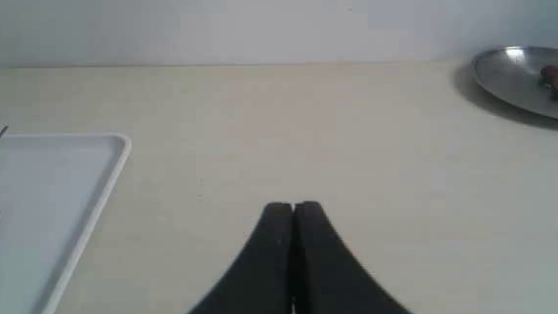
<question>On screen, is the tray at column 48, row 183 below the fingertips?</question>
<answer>no</answer>
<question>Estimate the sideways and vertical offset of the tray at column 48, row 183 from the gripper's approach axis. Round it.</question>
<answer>left: 22 cm, down: 15 cm</answer>
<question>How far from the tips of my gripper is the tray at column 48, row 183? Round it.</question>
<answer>39 cm</answer>
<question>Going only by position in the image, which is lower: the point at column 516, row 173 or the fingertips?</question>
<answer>the fingertips</answer>
